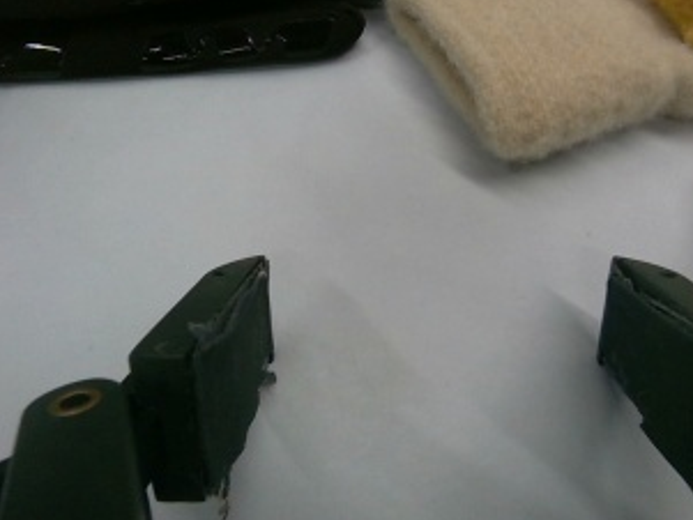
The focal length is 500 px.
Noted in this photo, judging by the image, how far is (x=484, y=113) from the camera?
0.116 meters

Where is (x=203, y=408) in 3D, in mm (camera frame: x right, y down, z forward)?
(-18, 19, 66)

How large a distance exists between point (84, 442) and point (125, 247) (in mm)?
77

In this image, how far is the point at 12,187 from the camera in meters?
0.137

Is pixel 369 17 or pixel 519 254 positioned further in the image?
pixel 369 17

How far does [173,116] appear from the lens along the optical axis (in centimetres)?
14.6

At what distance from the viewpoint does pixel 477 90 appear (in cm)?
11.7

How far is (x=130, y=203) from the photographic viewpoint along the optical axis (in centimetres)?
13.2

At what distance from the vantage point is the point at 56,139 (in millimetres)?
145

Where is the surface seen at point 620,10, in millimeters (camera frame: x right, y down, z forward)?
(74, -67, 127)

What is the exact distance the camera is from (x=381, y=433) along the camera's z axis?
0.098 meters

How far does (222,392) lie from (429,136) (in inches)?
3.58

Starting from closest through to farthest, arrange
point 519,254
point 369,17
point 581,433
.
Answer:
point 581,433 < point 519,254 < point 369,17

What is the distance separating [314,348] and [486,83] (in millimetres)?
73

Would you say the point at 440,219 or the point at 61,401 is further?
the point at 440,219

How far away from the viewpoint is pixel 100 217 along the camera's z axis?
131mm

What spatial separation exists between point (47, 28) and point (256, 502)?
0.500 ft

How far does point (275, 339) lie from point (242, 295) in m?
0.032

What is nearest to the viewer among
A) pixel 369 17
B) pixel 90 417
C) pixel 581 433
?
pixel 90 417

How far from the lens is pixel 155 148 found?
14.1cm

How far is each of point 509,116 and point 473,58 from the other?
18mm

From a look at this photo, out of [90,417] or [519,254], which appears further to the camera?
[519,254]

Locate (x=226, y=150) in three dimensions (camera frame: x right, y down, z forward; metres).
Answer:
(-0.032, -0.029, 0.138)
